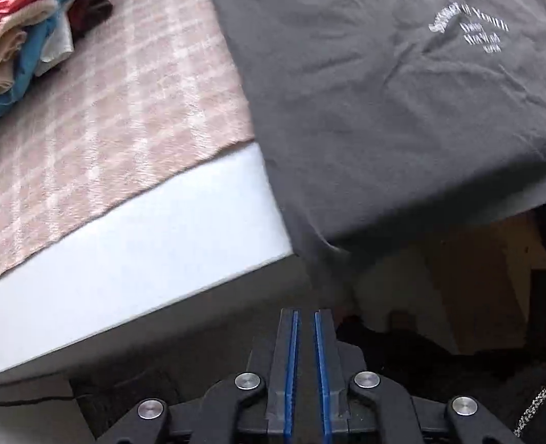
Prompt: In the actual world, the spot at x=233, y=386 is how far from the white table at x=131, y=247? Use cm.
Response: Roughly 12.4 centimeters.

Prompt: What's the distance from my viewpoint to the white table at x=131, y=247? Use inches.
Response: Looks like 6.6 inches.

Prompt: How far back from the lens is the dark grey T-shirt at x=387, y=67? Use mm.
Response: Maybe 182 millimeters.

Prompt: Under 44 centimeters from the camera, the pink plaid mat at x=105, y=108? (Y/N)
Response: Y

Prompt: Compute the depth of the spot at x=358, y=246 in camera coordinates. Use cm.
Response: Estimated at 16.9 centimeters.

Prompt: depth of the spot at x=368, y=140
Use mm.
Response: About 171 millimeters.

